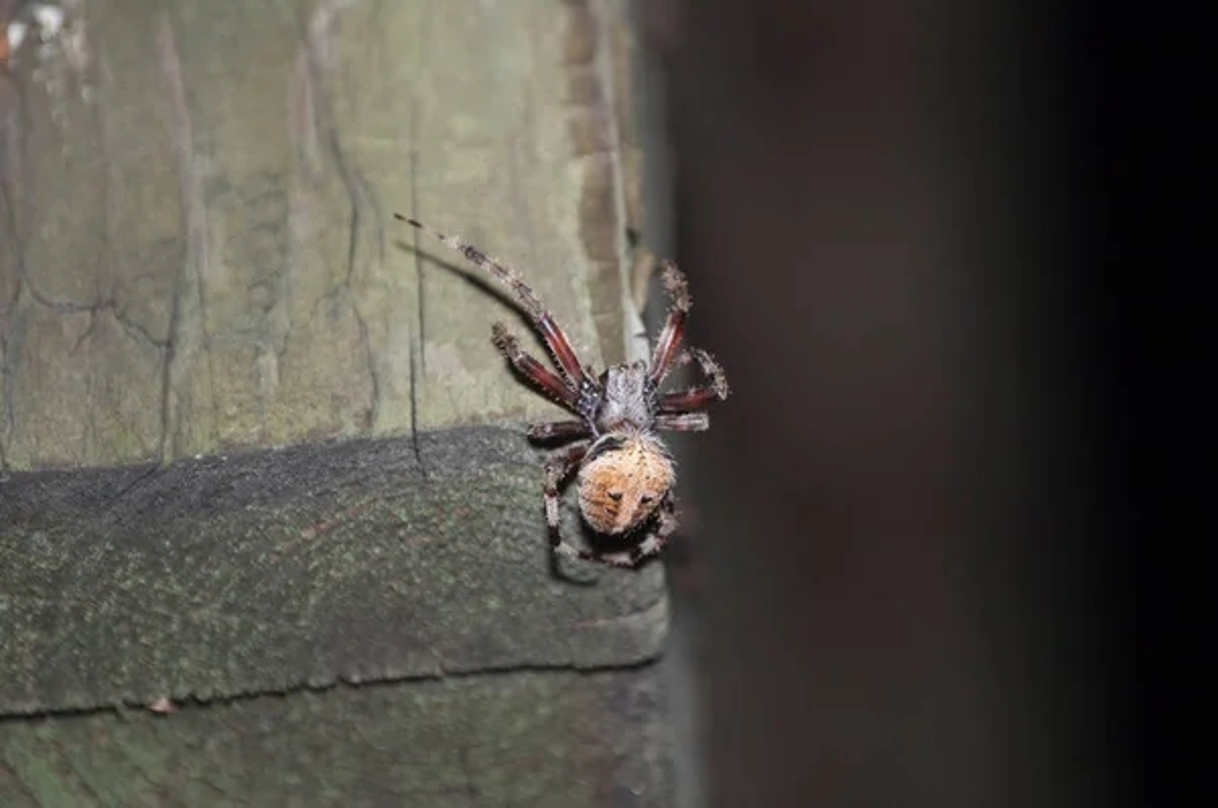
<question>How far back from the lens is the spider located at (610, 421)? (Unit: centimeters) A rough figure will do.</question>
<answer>The depth is 21 centimeters.</answer>
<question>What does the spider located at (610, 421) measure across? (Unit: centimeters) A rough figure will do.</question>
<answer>Probably around 2 centimeters.</answer>
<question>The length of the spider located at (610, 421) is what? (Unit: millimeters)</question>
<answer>About 41 millimeters.</answer>
